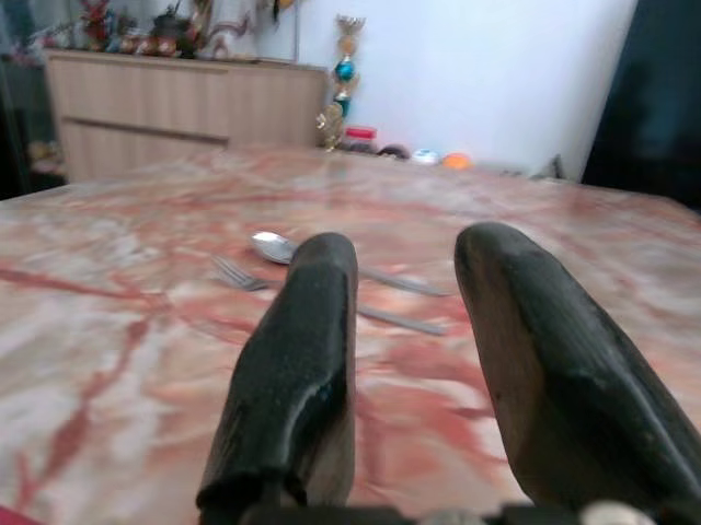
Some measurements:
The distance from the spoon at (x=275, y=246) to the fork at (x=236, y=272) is 0.042m.
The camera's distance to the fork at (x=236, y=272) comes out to 0.384m.
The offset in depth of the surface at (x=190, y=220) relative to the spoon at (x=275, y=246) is 0.101m.
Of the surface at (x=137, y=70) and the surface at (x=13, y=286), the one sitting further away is the surface at (x=137, y=70).
